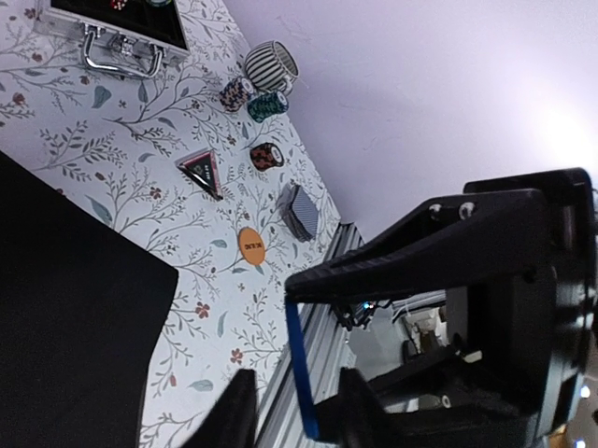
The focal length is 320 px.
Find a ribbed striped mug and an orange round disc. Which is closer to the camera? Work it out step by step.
Ribbed striped mug: pixel (271, 67), depth ≈ 52.0 cm
Orange round disc: pixel (252, 246), depth ≈ 39.8 cm
Depths: 39.8 < 52.0
Closer to the camera: orange round disc
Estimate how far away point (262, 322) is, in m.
0.362
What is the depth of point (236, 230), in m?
0.383
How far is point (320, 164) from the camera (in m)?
0.752
